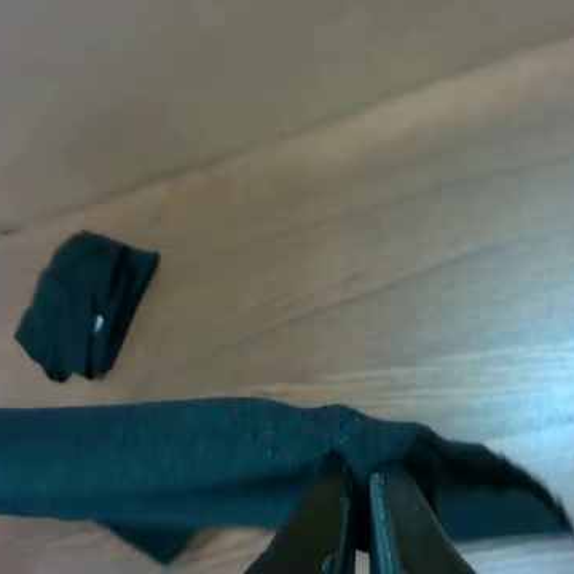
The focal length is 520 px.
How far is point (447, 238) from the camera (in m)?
0.61
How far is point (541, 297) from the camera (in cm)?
54.0
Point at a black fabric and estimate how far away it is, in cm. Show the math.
Pixel: (94, 279)
Edges: (51, 379), (112, 239)
Span in the image = √((112 − 51)² + (379 − 239)²) = 153 px
True span ≈ 23.6 cm
Distance = focal length × true span / span in the image = 520 × 23.6 / 153 = 80.2 cm
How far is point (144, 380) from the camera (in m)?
0.74
